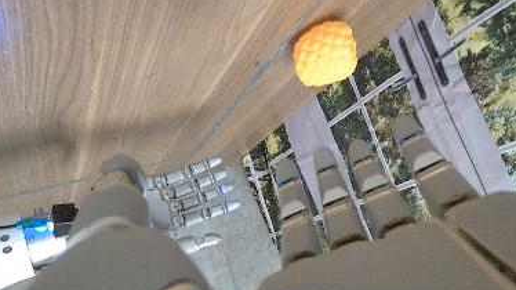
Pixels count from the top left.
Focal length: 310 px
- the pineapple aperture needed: 4 inches
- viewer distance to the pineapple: 18 inches
